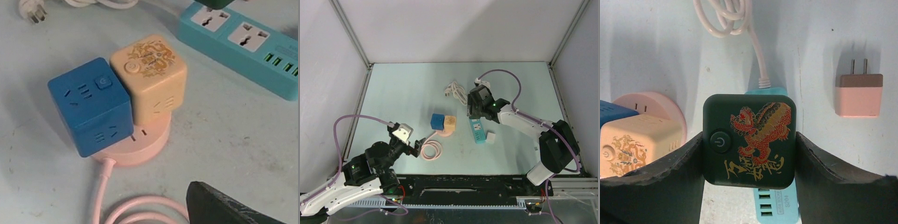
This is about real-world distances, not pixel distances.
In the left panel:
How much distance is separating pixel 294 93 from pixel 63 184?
0.256 m

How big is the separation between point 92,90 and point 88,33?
7.16 inches

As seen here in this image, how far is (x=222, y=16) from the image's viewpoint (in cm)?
46.2

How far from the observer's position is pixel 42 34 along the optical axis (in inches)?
19.28

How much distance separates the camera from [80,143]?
1.098ft

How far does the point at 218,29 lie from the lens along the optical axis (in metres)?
0.446

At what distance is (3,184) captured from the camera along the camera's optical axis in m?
0.373

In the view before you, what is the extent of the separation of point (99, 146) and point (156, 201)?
0.253 feet

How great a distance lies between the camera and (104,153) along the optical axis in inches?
14.46

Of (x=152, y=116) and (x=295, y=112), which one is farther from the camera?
(x=295, y=112)

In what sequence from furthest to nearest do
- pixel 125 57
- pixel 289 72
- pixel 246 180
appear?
pixel 289 72 > pixel 246 180 > pixel 125 57

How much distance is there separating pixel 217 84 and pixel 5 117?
0.247 metres

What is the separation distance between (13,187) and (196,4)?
0.301m

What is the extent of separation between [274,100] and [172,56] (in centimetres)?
14.4

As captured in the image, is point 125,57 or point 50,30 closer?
point 125,57

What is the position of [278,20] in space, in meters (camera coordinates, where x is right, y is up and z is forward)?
(0.153, 0.109, 0.493)

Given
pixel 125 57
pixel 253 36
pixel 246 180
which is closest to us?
pixel 125 57

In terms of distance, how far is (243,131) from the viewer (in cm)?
40.8

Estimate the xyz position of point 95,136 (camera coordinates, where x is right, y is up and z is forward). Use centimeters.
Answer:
(-4.9, -2.2, 33.7)

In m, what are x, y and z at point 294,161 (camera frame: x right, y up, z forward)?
(0.140, -0.049, 0.390)

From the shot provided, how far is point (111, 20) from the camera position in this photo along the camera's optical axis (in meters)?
0.501

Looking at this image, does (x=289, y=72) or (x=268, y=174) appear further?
(x=289, y=72)

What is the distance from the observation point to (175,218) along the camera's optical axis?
354 mm
